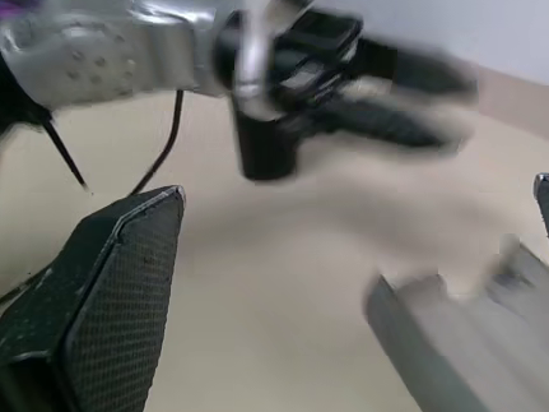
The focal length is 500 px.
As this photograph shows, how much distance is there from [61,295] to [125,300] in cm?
1.1

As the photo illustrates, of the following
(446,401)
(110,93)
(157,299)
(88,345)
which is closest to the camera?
(88,345)

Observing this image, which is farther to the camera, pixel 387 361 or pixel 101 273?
pixel 387 361

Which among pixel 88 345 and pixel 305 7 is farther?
pixel 305 7

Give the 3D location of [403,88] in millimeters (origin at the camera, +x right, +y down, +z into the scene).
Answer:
(85, -77, 320)

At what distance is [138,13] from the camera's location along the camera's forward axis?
11.30 inches

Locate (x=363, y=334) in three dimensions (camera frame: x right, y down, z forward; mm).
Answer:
(56, 80, 314)

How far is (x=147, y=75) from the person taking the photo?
30.5 centimetres

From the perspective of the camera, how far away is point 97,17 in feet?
0.922

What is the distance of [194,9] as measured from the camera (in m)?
0.289

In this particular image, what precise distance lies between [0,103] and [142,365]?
0.276m

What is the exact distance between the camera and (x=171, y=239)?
0.095 meters

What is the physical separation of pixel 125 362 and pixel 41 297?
16 mm

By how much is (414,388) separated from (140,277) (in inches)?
9.12

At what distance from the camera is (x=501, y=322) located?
1.021 ft

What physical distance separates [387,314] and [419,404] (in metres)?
0.052

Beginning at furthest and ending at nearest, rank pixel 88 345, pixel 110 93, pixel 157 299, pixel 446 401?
1. pixel 110 93
2. pixel 446 401
3. pixel 157 299
4. pixel 88 345

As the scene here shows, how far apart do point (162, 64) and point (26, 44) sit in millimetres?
75

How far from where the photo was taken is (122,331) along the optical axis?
73 millimetres

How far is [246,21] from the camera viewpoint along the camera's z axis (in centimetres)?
27.9

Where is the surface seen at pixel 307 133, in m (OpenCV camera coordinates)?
(0.019, -0.042, 0.283)

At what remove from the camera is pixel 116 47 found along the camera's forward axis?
0.288 meters

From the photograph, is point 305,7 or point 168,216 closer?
point 168,216
